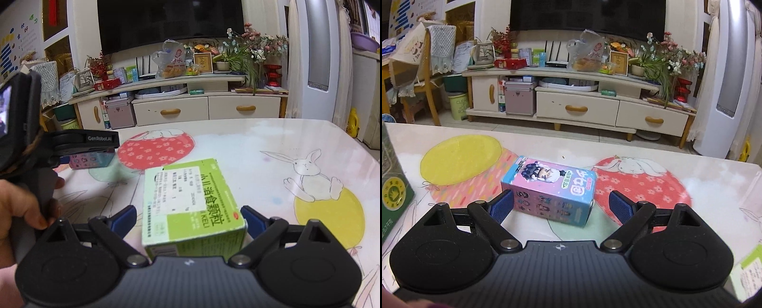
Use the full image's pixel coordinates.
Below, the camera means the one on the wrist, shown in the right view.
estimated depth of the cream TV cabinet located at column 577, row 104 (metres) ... 1.079
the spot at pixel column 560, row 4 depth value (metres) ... 0.947
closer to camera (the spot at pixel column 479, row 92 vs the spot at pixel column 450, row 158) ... spot at pixel column 450, row 158
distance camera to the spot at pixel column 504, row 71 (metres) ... 1.028
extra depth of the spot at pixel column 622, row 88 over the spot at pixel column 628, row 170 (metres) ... 0.811
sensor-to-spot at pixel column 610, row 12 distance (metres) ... 0.936
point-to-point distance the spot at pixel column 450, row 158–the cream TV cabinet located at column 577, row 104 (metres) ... 0.942
